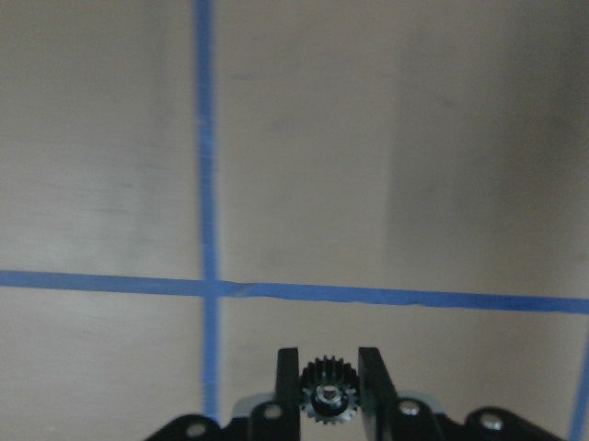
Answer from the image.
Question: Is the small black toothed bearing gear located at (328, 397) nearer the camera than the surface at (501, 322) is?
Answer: yes

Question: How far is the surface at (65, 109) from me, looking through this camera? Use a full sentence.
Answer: The surface at (65, 109) lies at roughly 8.9 inches from the camera.

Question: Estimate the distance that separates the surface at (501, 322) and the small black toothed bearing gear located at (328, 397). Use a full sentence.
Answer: A string stretched from the surface at (501, 322) to the small black toothed bearing gear located at (328, 397) would measure 6.8 inches.

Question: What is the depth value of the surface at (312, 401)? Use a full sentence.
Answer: The camera sees the surface at (312, 401) at a depth of 4.7 inches.

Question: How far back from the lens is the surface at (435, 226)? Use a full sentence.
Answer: Judging by eye, the surface at (435, 226) is 9.7 inches from the camera.

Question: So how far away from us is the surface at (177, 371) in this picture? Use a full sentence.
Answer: From where the picture was taken, the surface at (177, 371) is about 10.3 inches away.

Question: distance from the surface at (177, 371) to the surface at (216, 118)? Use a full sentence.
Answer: The actual distance between the surface at (177, 371) and the surface at (216, 118) is close to 6.1 inches.

